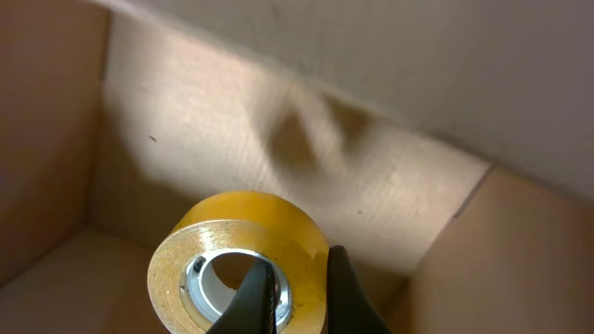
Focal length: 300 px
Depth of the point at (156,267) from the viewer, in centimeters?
About 9.3 centimeters from the camera.
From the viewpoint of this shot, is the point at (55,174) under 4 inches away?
Nope.
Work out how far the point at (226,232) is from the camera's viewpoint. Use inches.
Approximately 3.4 inches.
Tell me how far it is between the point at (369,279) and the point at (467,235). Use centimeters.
Straight line: 5.8 centimeters.
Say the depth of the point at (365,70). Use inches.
Close to 4.9 inches.
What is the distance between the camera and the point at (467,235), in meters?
It's about 0.132 meters away.
